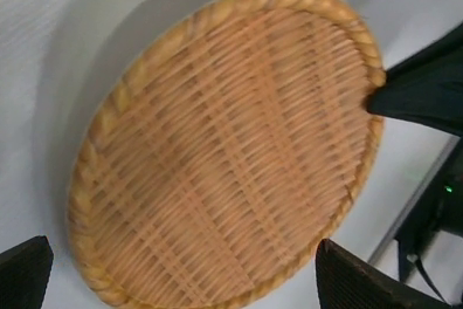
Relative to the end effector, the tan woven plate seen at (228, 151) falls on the right.
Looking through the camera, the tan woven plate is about 0.223m away.
